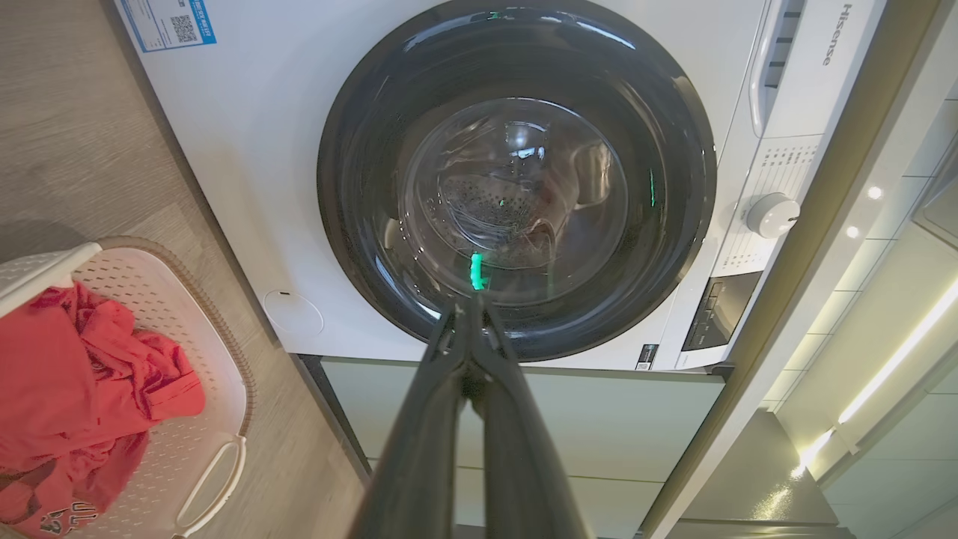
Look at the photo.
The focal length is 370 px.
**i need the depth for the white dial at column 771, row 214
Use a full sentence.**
The camera sees the white dial at column 771, row 214 at a depth of 16.0 in.

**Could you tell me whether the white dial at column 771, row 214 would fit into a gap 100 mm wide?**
Yes.

